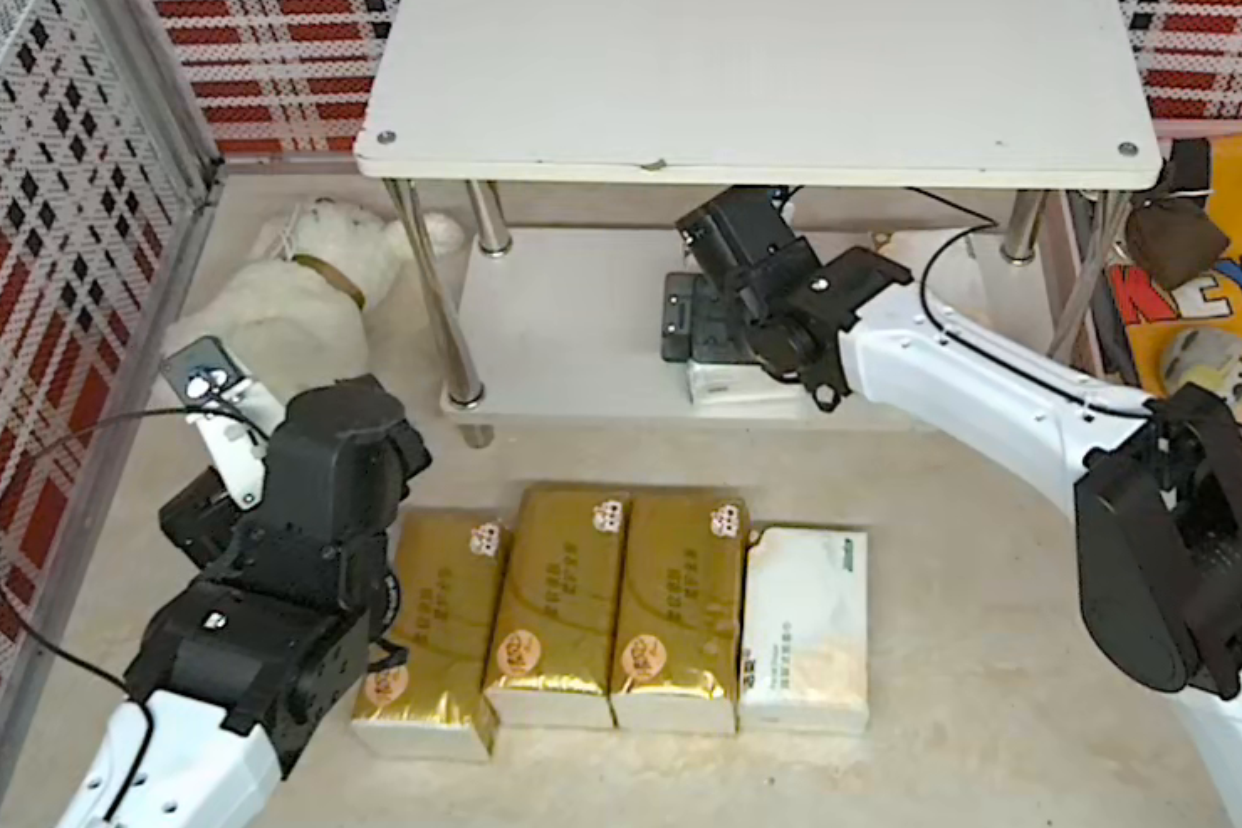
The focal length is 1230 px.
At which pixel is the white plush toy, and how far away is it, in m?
(297, 319), 0.994 m
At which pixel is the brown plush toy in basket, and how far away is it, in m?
(1170, 235), 1.047 m
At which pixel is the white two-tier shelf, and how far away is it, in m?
(962, 167), 0.751 m
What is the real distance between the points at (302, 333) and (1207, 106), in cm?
89.2
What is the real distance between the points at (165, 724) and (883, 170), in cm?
47.9
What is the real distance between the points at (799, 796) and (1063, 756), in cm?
19.1
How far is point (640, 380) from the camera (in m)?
0.98
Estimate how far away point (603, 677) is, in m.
0.83
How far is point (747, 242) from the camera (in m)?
0.78
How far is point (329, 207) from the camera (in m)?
1.07
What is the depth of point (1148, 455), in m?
0.61
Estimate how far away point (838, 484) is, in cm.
101.3
